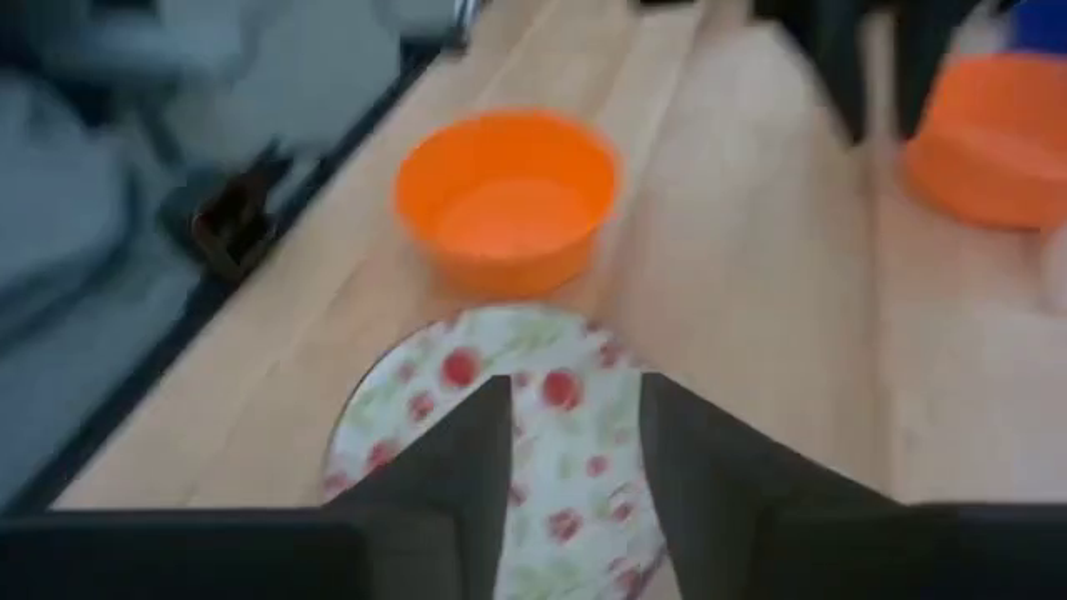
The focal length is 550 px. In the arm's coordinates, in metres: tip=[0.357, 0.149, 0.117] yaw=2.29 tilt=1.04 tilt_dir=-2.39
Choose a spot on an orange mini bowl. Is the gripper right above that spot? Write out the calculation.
Orange mini bowl: at (509, 177)
Going straight down, the gripper lands at: (574, 558)
Error right in the picture ≈ -0.029 m
Error up in the picture ≈ 0.217 m
Picture right, in the arm's axes = (cos(yaw), sin(yaw)) = (cos(2.29), sin(2.29)) = (-0.659, 0.752)
Picture up, in the arm's axes = (-sin(yaw), cos(yaw)) = (-0.752, -0.659)
Move = error right · picture right + error up · picture up = -0.029 · (-0.659, 0.752) + 0.217 · (-0.752, -0.659) = (-0.144, -0.165) m
Goal = tip + move = (0.357, 0.149) + (-0.144, -0.165) = (0.213, -0.016) m
Distance to move = √((-0.144)² + (-0.165)²) = 0.219 m
Lined up (within 0.02 m)? 0.219 ≥ 0.02, so no
